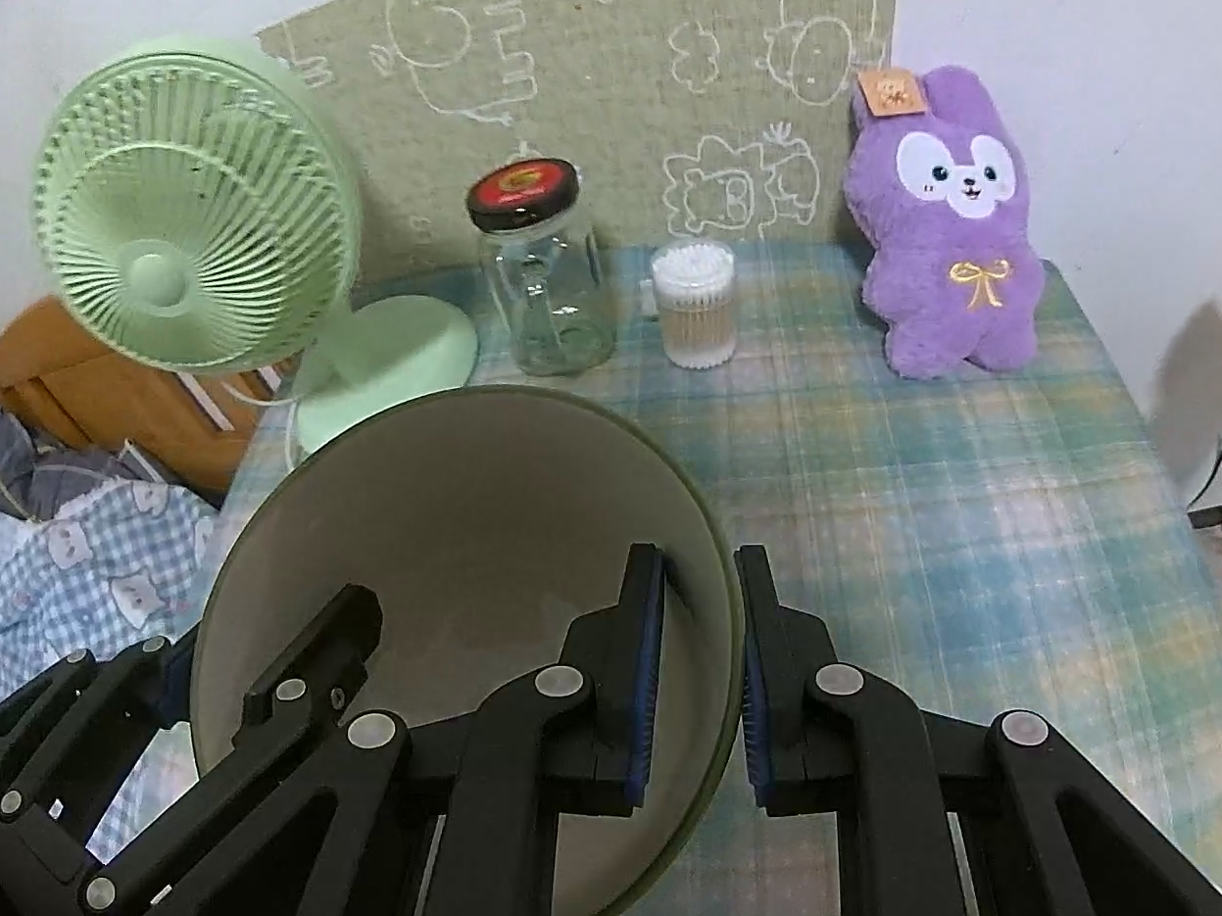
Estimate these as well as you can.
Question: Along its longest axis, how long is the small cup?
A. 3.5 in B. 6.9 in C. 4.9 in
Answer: A

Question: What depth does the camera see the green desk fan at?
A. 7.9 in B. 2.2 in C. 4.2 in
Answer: A

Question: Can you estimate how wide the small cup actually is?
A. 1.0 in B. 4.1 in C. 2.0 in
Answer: C

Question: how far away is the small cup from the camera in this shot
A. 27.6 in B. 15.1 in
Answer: B

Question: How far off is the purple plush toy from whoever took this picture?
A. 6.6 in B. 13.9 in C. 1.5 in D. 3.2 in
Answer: B

